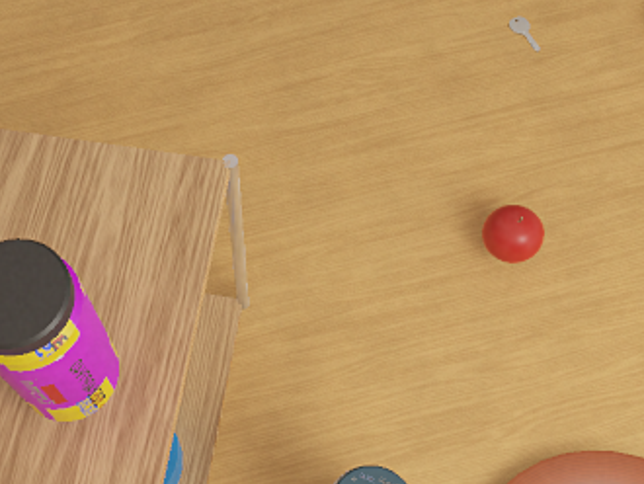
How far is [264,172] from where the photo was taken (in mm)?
987

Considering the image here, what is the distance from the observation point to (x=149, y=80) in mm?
1032

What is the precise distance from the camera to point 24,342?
16.91 inches

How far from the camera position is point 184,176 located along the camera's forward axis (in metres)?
0.643
